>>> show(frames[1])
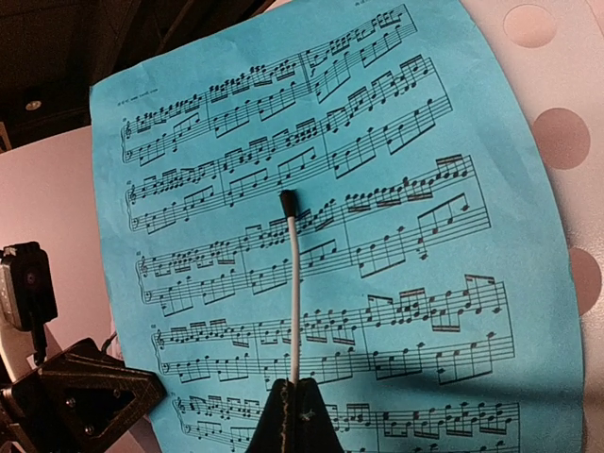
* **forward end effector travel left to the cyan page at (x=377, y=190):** 1.4 inches
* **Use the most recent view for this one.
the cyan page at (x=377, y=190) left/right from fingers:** 1.1 inches to the right
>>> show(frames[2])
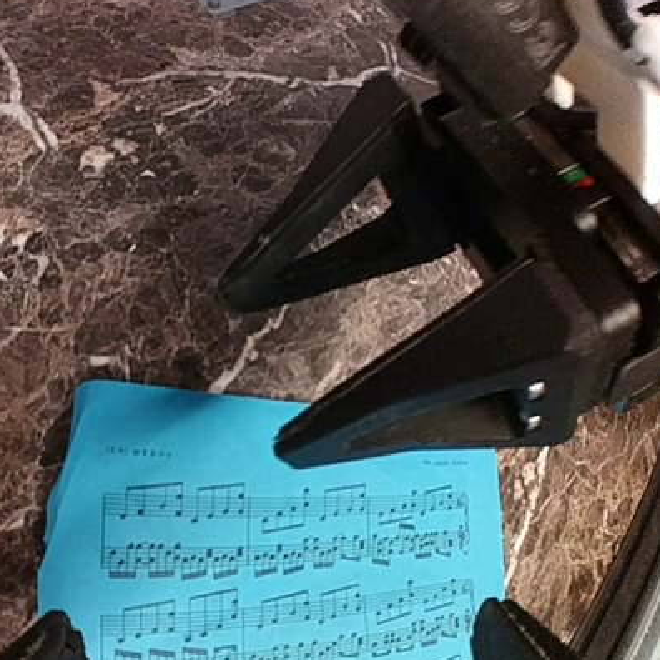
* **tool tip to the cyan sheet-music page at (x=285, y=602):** 4.3 inches
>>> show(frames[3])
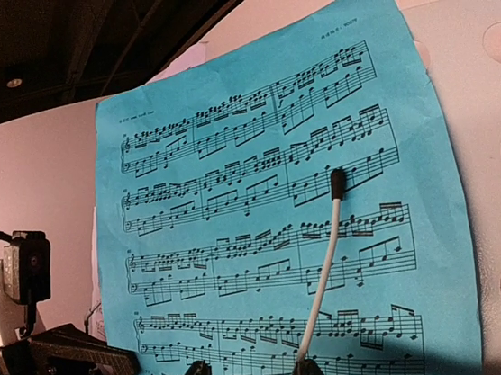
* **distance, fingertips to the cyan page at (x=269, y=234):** 2.6 inches
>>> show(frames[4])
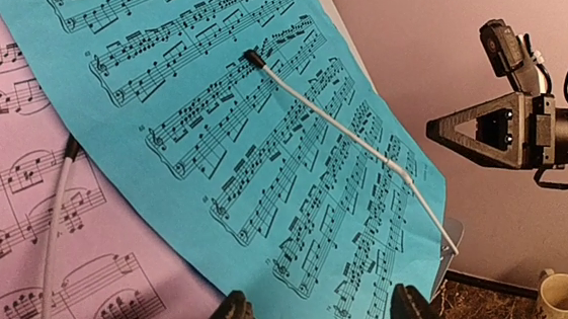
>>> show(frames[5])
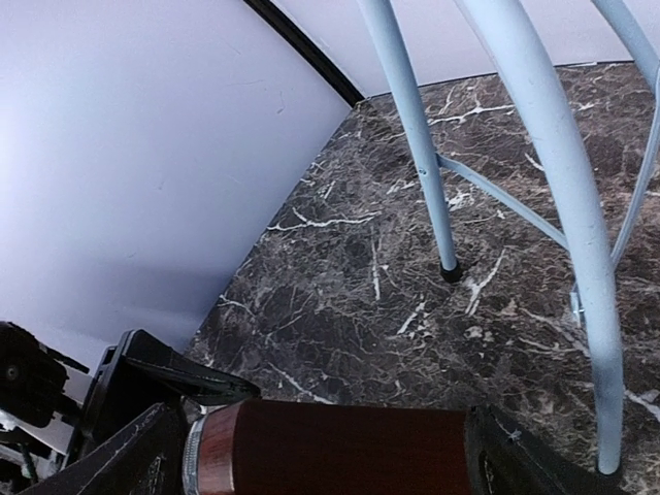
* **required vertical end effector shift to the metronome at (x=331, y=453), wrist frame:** 1.2 inches down
